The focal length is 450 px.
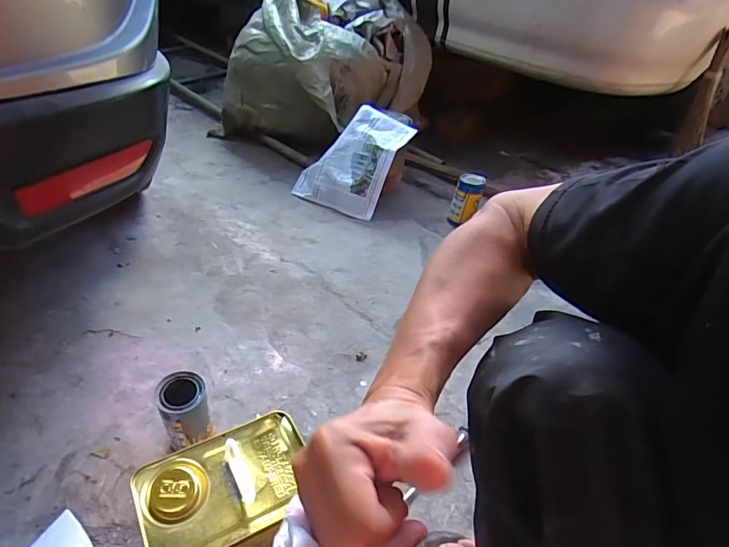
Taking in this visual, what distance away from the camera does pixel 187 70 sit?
2101 millimetres

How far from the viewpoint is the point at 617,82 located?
5.154 feet

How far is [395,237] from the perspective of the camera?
1.236m

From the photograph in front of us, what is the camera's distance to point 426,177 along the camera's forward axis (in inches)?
59.65

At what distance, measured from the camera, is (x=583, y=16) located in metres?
1.389

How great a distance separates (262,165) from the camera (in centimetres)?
151.1

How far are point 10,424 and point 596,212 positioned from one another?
2.761 feet

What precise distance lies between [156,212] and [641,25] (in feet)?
4.740

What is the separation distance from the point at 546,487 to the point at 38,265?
105.9cm

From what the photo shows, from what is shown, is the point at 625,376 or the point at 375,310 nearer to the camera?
the point at 625,376

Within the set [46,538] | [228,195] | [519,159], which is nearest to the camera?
[46,538]

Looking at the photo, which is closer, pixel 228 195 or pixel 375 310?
pixel 375 310

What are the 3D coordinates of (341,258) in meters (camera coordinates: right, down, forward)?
(-0.067, -0.035, 1.131)

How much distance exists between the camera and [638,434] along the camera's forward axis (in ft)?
0.949

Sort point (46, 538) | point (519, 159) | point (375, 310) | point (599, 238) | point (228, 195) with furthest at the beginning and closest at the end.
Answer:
1. point (519, 159)
2. point (228, 195)
3. point (375, 310)
4. point (46, 538)
5. point (599, 238)

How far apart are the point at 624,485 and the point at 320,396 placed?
1.810ft

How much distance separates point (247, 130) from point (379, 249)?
0.779 m

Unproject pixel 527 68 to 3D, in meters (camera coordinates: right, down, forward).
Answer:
(0.504, -0.650, 1.567)

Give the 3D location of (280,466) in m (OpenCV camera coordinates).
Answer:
(-0.085, 0.192, 0.424)

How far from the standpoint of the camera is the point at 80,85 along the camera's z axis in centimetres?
45.7

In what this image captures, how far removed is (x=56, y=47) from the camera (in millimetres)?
564

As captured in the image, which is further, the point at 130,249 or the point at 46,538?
the point at 130,249

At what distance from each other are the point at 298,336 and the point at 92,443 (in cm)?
41.1
